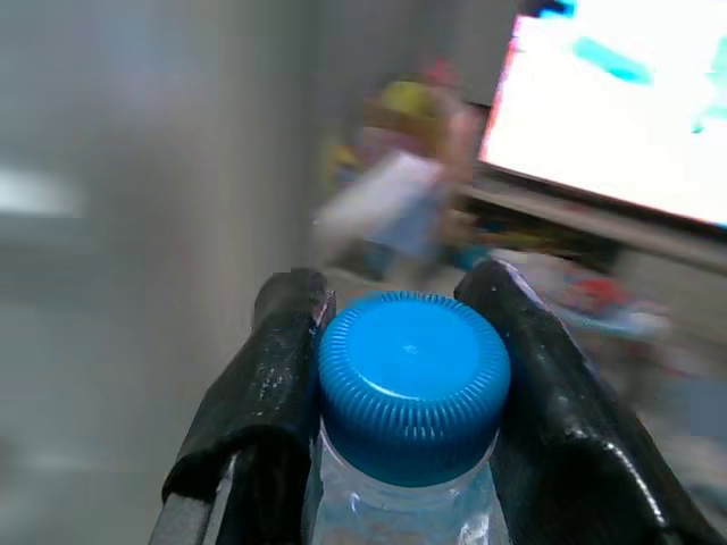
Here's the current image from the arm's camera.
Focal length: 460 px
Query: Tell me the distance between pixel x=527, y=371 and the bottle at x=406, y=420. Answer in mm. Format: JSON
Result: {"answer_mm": 19}
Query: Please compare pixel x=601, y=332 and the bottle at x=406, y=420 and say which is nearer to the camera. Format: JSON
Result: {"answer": "bottle at x=406, y=420"}
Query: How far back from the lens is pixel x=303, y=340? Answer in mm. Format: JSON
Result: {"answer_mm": 69}
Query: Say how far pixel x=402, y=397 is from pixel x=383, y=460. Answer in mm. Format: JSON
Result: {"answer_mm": 11}
